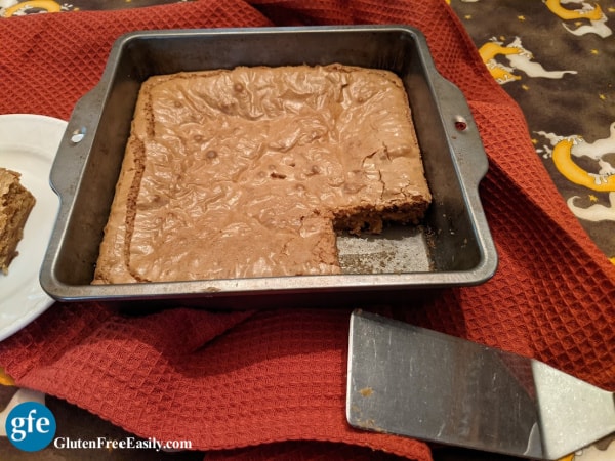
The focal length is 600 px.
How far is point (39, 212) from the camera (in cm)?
37.4
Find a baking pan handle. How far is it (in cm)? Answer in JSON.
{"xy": [76, 147], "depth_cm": 34.0}
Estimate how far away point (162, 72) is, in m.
0.413
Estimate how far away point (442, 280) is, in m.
0.296
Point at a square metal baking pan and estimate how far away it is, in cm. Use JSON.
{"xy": [363, 256], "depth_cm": 36.6}
